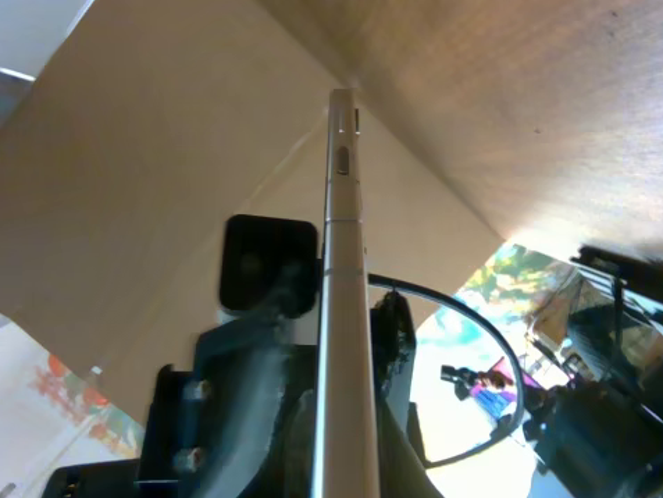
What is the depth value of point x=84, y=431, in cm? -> Around 226.9 centimetres.
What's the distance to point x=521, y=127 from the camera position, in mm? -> Around 345 millimetres.
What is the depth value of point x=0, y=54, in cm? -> Around 70.3 centimetres.
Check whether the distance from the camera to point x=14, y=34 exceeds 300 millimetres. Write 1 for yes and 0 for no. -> 1
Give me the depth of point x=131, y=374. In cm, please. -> Around 90.9 centimetres.
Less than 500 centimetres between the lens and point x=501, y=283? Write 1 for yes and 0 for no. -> 1
